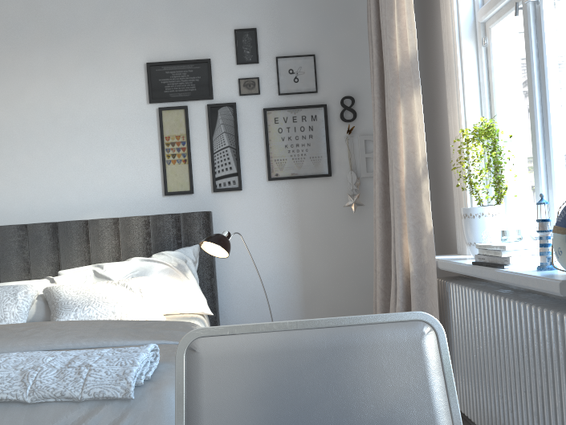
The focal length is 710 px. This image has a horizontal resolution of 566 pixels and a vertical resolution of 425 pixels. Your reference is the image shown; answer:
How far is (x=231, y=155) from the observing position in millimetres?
4074

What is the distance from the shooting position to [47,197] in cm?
403

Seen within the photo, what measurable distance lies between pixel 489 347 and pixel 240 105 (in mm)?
2120

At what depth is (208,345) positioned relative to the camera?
1.09 metres

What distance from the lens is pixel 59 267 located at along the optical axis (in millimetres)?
3865

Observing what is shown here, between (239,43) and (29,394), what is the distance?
269cm

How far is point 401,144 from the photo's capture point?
3.24 metres

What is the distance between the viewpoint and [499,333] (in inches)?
96.6

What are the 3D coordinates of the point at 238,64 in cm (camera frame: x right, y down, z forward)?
(-26, -85, 409)

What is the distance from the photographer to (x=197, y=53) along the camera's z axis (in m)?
4.09

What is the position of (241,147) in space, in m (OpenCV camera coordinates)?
(-0.24, -0.37, 4.09)

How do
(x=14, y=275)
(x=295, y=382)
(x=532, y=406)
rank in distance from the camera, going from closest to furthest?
1. (x=295, y=382)
2. (x=532, y=406)
3. (x=14, y=275)

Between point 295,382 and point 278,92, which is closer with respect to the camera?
point 295,382

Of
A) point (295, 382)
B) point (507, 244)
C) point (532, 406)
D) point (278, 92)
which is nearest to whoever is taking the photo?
point (295, 382)

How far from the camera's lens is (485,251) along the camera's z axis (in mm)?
2515

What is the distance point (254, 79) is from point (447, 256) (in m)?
1.61

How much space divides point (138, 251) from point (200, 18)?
1.38 meters

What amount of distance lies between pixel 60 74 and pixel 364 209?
1.90 m

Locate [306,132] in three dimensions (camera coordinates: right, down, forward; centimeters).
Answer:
(13, -46, 410)

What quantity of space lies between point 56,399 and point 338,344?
1.08m

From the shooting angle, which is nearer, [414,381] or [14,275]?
[414,381]

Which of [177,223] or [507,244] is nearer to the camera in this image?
[507,244]

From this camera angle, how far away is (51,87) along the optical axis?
404cm
